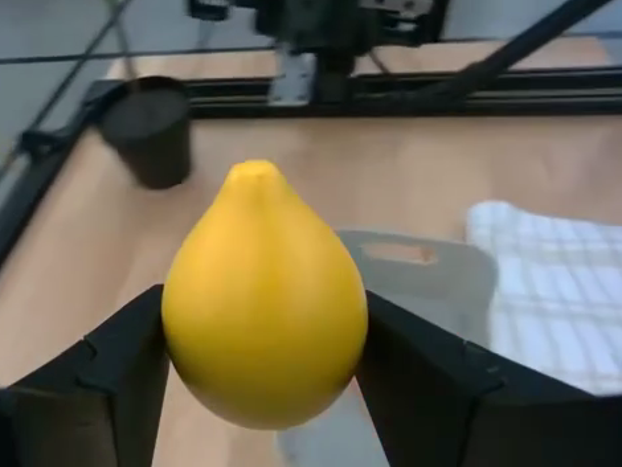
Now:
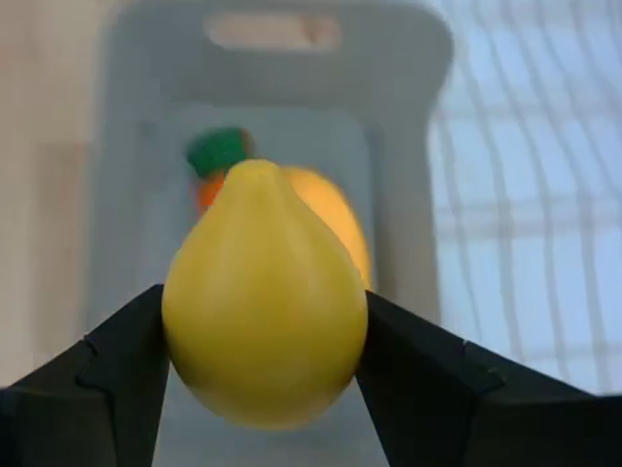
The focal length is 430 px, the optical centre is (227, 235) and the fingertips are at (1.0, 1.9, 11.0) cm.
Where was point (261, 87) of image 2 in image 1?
[394, 282]
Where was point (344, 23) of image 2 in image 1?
[443, 251]
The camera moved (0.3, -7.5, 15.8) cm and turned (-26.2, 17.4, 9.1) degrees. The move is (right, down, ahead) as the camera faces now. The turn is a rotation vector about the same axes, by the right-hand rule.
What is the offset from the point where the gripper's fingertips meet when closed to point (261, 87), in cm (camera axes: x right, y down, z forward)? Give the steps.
Same point in image 1: (394, 282)
Lens distortion: small
Corrected for the turn = (394, 282) rotated by (26.2, -17.4, -9.1) degrees = (250, 64)
Disparity in y = 64 - 87 = -23 px
Pixels from centre = 64 - 235 = -171 px
Depth = (focal length * move down - pixels from centre * move ahead) / disparity = (430 * (-7.5) - (-171) * 15.8) / (-23) = (-3225 - (-2701.8)) / (-23) = -523.2 / (-23) = 22.7 cm
Right of the camera = (x - centre x) * depth / focal length = (261 - 227) * 22.7 / 430 = 1.8 cm
Down from the camera = (y - centre y) * depth / focal length = (87 - 235) * 22.7 / 430 = -7.8 cm
Offset = (right, down, depth) - fingertips = (1.8, -7.8, 22.7) - (1.0, 1.9, 11.0) = (0.8, -9.7, 11.7) cm
If I closed now, would that point be between the fingertips? no
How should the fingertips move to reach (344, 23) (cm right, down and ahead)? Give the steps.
Same point in image 1: (443, 251)
Lens distortion: small
Corrected for the turn = (443, 251) rotated by (26.2, -17.4, -9.1) degrees = (293, 25)
Disparity in x = 293 - 344 = -51 px
Pixels from centre = 293 - 227 = 66 px
Depth = (focal length * move right - pixels from centre * move ahead) / disparity = (430 * 0.3 - 66 * 15.8) / (-51) = (129 - 1042.8) / (-51) = -913.8 / (-51) = 17.9 cm
Right of the camera = (x - centre x) * depth / focal length = (344 - 227) * 17.9 / 430 = 4.9 cm
Down from the camera = (y - centre y) * depth / focal length = (23 - 235) * 17.9 / 430 = -8.8 cm
Offset = (right, down, depth) - fingertips = (4.9, -8.8, 17.9) - (1.0, 1.9, 11.0) = (3.9, -10.7, 6.9) cm
If I closed now, would that point be between the fingertips? no
